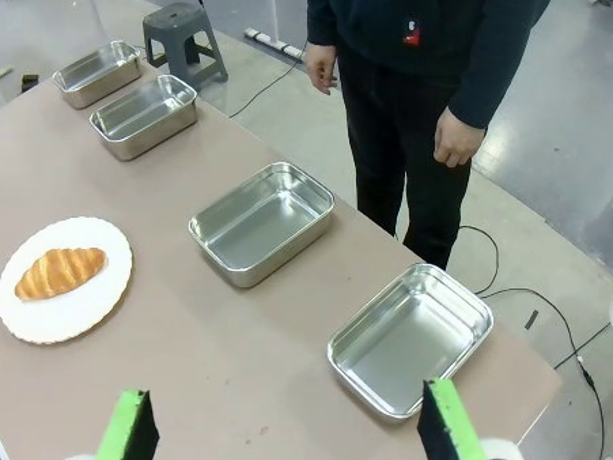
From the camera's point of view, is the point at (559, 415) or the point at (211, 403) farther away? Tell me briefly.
Probably the point at (559, 415).
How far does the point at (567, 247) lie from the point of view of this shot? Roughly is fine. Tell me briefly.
Estimated at 1721 mm.
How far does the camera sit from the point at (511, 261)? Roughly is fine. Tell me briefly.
About 1695 mm.
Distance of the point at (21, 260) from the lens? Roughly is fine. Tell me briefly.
Approximately 680 mm.
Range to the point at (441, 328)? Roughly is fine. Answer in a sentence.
It's roughly 600 mm from the lens.
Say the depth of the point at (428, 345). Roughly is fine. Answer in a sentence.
It's roughly 588 mm from the lens.
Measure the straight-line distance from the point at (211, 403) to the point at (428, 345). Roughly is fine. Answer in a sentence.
The distance is about 274 mm.
